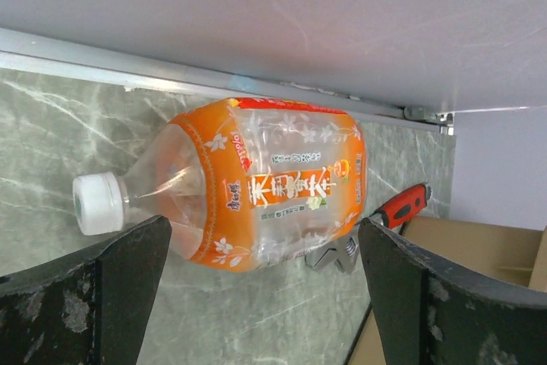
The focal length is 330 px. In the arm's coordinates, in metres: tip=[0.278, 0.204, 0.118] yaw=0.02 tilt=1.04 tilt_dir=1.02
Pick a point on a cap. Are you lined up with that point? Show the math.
Cap: at (96, 190)
Where the gripper would land, going straight down: (221, 213)
Gap right in the image ≈ -0.054 m
Gap up in the image ≈ 0.013 m
Image right, in the arm's axes = (cos(yaw), sin(yaw)) = (cos(0.02), sin(0.02)) = (1.000, 0.020)
Image up, in the arm's axes = (-sin(yaw), cos(yaw)) = (-0.020, 1.000)
Move = gap right · image right + gap up · image up = -0.054 · (1.000, 0.020) + 0.013 · (-0.020, 1.000) = (-0.054, 0.012) m
New position = tip + move = (0.278, 0.204) + (-0.054, 0.012) = (0.224, 0.216) m
Distance to move = √((-0.054)² + 0.012²) = 0.055 m
Lined up (within 0.02 m)? 0.055 ≥ 0.02, so no
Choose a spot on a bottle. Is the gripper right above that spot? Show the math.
Bottle: at (249, 170)
Where the gripper would land, going straight down: (221, 213)
Gap right in the image ≈ 0.016 m
Gap up in the image ≈ 0.023 m
Image right, in the arm's axes = (cos(yaw), sin(yaw)) = (cos(0.02), sin(0.02)) = (1.000, 0.020)
Image up, in the arm's axes = (-sin(yaw), cos(yaw)) = (-0.020, 1.000)
Move = gap right · image right + gap up · image up = 0.016 · (1.000, 0.020) + 0.023 · (-0.020, 1.000) = (0.016, 0.023) m
New position = tip + move = (0.278, 0.204) + (0.016, 0.023) = (0.294, 0.227) m
Distance to move = √(0.016² + 0.023²) = 0.028 m
Lined up (within 0.02 m)? 0.028 ≥ 0.02, so no
